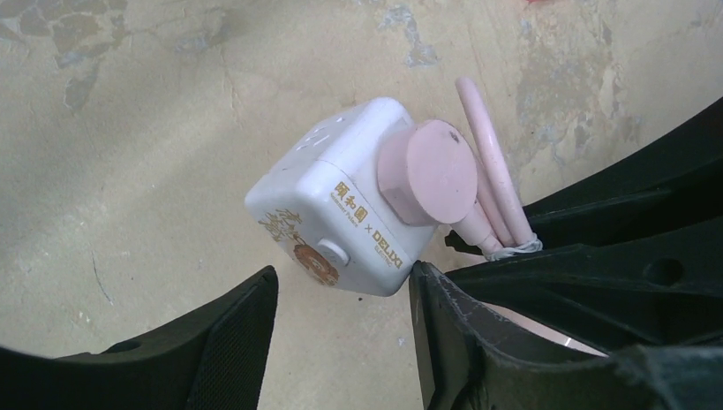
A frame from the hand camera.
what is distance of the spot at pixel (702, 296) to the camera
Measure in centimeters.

About 11.2 centimeters.

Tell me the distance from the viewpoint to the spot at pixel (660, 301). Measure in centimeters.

About 12.5 centimeters.

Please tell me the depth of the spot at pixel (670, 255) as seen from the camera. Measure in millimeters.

About 104 millimeters.

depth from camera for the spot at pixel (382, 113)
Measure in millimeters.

About 136 millimeters.

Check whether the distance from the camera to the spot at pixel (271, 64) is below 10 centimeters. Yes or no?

No.

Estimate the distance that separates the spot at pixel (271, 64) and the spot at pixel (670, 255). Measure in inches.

About 10.3 inches.

